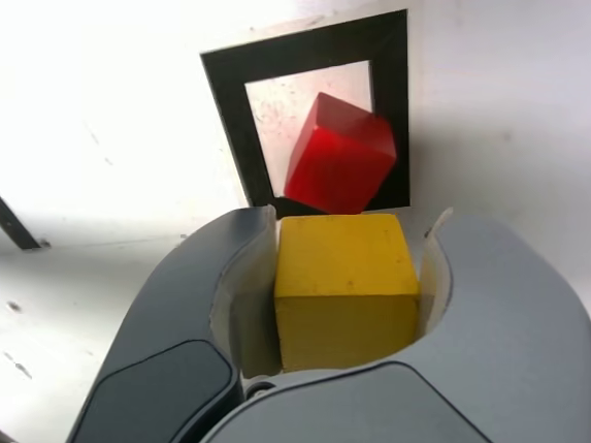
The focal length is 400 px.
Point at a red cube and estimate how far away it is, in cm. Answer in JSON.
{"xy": [345, 152], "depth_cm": 17.8}
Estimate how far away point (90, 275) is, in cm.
31.9
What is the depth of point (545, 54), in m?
0.178
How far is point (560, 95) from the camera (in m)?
0.189
